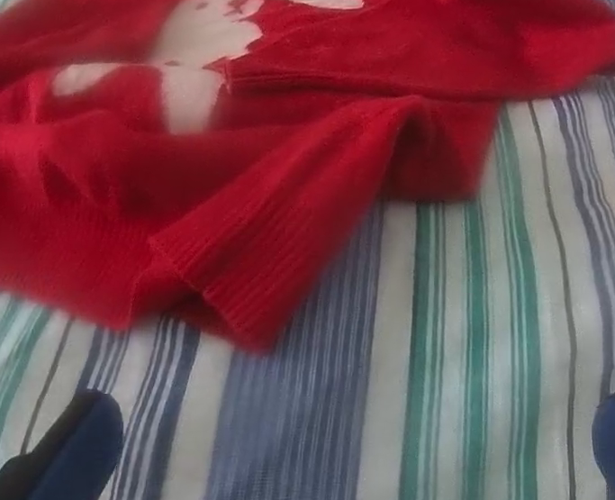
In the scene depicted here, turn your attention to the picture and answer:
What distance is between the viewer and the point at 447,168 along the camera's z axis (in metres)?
0.235

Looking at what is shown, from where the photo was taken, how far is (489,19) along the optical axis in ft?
0.920

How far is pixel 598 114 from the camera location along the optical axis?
0.871 feet

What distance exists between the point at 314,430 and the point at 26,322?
0.139 m

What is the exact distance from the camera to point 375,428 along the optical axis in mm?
191

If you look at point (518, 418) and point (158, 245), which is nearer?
point (518, 418)

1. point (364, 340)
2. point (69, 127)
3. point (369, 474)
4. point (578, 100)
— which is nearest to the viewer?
point (369, 474)

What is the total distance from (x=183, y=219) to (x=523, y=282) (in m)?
0.139

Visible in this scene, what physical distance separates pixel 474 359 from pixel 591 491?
68mm

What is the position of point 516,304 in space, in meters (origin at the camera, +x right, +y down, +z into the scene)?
(0.082, 0.022, 0.207)

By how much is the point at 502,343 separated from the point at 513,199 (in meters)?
0.072

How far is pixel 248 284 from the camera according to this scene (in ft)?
0.669

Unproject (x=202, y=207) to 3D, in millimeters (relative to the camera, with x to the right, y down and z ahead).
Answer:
(-42, -17, 219)

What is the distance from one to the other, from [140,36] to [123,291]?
0.203 meters

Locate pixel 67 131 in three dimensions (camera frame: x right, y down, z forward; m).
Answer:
(-0.113, -0.054, 0.238)

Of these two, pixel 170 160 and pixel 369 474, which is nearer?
pixel 369 474

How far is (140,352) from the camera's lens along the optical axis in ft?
0.708

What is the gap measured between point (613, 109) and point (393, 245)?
15.7 cm

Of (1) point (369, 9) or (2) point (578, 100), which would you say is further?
(1) point (369, 9)

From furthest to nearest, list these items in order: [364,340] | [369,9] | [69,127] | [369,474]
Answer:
[369,9]
[69,127]
[364,340]
[369,474]

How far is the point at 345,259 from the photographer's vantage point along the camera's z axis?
0.227m

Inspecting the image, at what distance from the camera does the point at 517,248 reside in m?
0.222

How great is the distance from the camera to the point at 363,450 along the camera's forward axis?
0.187m
